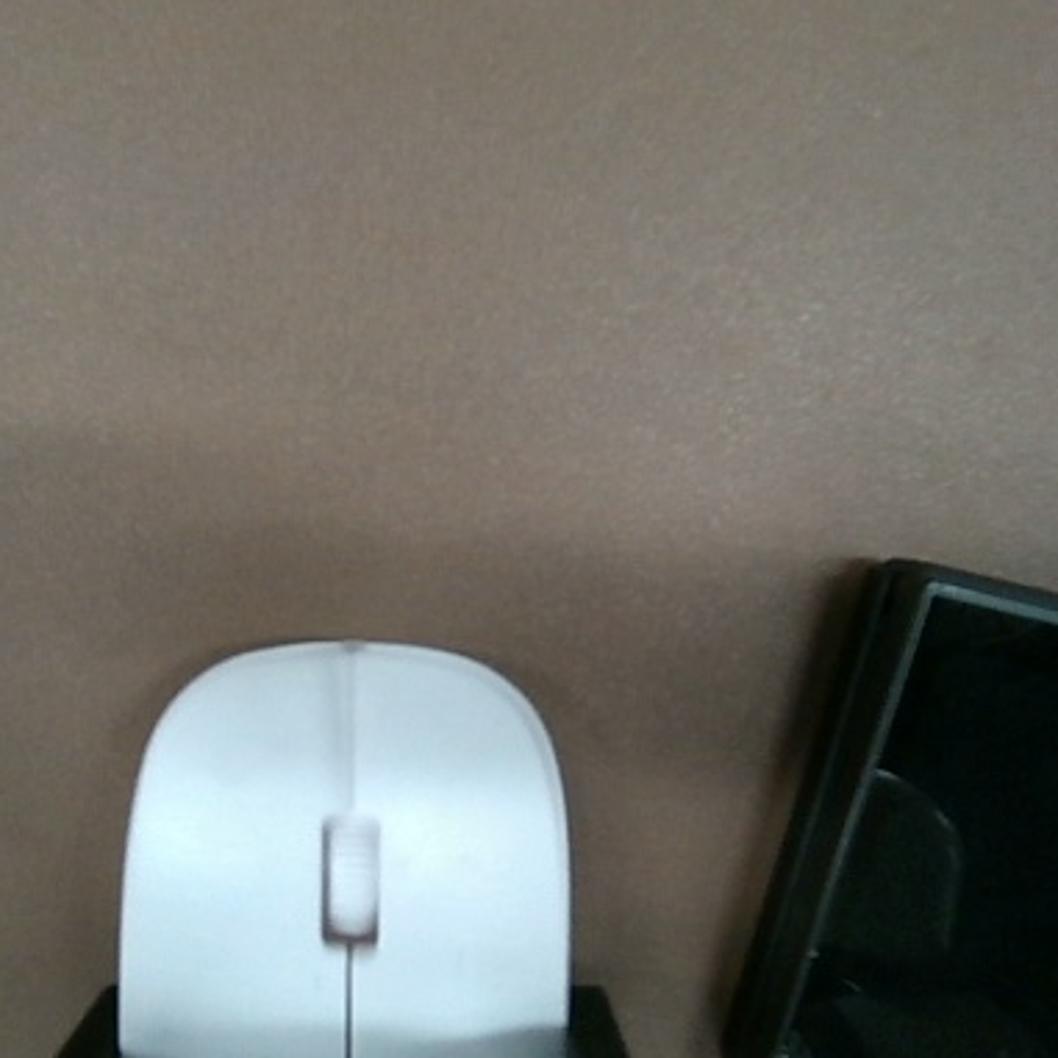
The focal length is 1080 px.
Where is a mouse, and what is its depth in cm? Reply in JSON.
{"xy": [345, 878], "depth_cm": 13.4}
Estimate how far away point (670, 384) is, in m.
0.14
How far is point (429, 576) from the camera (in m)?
0.14
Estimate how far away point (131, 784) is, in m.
0.15
